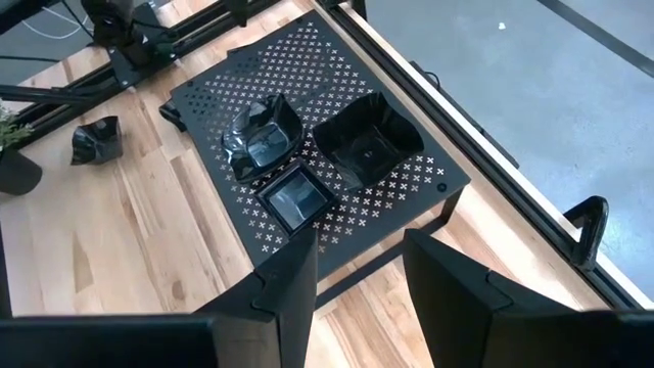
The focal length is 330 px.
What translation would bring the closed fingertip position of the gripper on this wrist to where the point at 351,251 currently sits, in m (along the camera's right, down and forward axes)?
(0.006, 0.046, 0.211)

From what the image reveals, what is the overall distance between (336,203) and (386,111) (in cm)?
10.8

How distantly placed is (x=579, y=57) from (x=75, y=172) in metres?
1.939

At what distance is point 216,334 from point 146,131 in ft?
2.257

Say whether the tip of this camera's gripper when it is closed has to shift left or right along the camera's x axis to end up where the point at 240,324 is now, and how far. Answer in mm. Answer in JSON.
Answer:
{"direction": "left", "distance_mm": 22}

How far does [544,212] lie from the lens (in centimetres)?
44.2

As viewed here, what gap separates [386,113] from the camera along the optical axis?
34.4 centimetres

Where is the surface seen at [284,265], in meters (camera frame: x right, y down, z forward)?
(-0.011, 0.019, 0.077)

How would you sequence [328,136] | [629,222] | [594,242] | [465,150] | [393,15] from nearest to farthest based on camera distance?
[328,136], [594,242], [465,150], [629,222], [393,15]

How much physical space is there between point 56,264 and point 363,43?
64.4 centimetres

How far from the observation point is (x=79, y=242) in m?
0.548

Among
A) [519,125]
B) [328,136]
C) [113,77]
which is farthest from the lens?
[519,125]

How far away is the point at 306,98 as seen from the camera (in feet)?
1.315

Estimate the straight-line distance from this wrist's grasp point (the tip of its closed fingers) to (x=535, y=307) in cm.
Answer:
5.7

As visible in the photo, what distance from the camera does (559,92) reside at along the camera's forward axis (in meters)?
1.462

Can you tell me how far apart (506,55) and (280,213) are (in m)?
1.661

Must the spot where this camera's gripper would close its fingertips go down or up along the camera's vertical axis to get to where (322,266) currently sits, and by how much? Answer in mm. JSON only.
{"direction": "down", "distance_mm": 60}

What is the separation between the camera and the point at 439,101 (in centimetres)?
53.0

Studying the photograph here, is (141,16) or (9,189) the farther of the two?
(141,16)

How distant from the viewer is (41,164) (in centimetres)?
62.8

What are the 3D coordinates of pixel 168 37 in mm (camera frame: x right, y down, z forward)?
(-342, -304, 678)

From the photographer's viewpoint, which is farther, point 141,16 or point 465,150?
point 141,16

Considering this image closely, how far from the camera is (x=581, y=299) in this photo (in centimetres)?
40.4

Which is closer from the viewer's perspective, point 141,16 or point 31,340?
point 31,340

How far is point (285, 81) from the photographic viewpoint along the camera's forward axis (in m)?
0.417

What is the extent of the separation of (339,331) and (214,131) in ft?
0.990

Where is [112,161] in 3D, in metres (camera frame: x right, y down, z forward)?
(-0.407, -0.044, 0.605)
